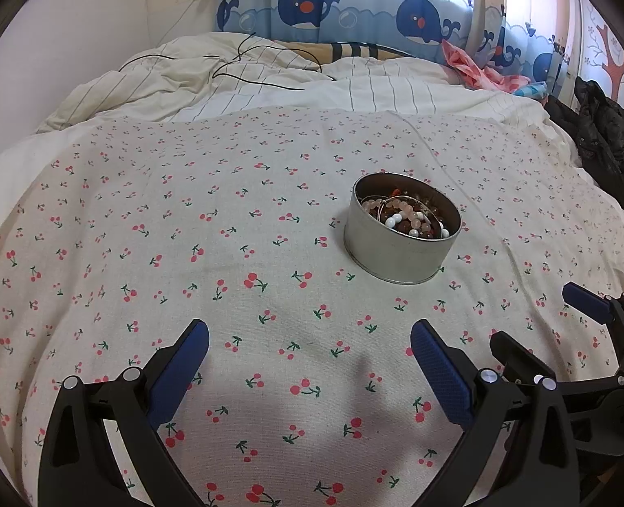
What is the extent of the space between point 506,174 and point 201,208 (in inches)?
17.38

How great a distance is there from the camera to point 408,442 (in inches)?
4.45

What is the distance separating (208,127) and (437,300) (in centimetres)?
47.0

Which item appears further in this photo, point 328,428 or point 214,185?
point 214,185

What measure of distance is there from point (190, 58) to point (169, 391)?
2.692 feet

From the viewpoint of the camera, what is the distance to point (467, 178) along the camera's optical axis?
29.4cm

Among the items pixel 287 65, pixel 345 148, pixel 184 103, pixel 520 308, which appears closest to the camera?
pixel 520 308

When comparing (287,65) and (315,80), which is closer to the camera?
(315,80)

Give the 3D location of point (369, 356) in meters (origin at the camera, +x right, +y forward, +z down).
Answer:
(0.038, 0.154, 0.068)

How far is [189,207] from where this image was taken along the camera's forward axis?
9.28 inches

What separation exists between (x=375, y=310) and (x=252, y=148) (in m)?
0.272

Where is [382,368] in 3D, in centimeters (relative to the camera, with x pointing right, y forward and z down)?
(4.6, 14.8, 7.6)

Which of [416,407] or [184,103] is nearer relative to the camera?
[416,407]

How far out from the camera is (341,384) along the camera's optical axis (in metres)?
0.143

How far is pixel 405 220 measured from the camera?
0.197 metres

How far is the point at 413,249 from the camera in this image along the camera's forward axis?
16.9 centimetres

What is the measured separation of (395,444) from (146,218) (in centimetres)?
29.4

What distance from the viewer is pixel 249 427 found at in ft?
0.395

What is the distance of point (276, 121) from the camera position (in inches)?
15.88

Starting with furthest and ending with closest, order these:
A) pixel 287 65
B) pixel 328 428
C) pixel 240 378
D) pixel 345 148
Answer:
pixel 287 65
pixel 345 148
pixel 240 378
pixel 328 428

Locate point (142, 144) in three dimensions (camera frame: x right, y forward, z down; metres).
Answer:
(-0.315, 0.357, -0.204)

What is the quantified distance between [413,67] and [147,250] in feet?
3.257

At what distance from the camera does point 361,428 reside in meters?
0.122
